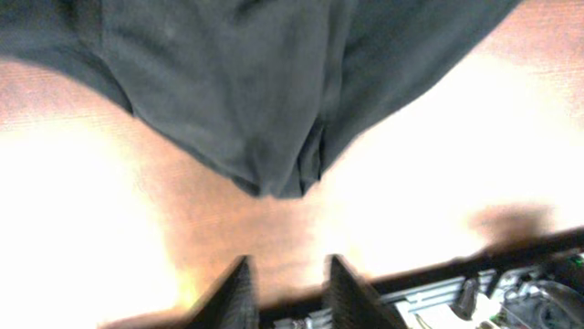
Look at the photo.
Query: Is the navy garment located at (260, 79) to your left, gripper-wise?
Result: yes
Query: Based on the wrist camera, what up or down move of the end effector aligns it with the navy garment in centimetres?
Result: About 3.5 centimeters up.
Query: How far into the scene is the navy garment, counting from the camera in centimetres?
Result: That's 20.7 centimeters.
